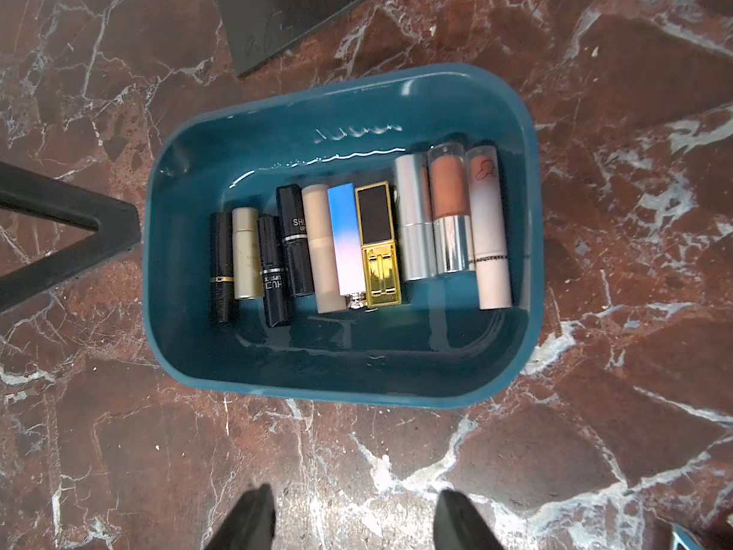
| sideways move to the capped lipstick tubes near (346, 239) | 0.5 centimeters to the left |
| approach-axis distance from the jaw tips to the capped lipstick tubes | 19.0 centimeters |
